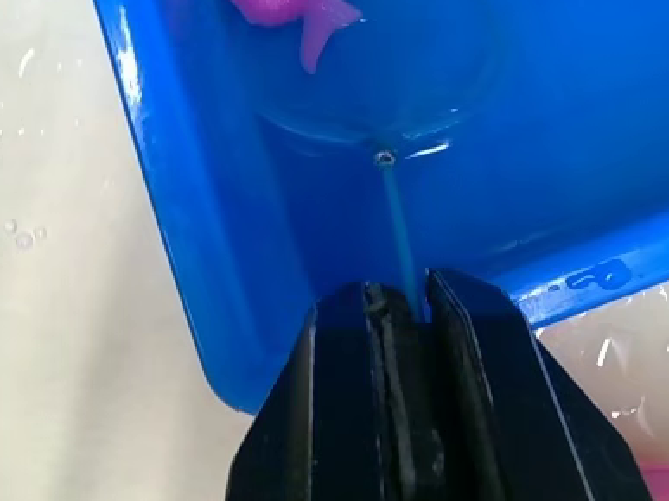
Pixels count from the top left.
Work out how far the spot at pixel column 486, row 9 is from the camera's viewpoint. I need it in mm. 172 millimeters
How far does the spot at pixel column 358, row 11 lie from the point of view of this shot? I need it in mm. 172 millimeters
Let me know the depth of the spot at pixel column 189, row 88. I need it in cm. 11.6 centimeters
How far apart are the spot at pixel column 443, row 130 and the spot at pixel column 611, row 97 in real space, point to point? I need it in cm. 4.5 centimeters
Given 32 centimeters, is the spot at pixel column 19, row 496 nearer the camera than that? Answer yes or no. yes
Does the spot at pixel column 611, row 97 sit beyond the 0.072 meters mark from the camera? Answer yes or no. yes
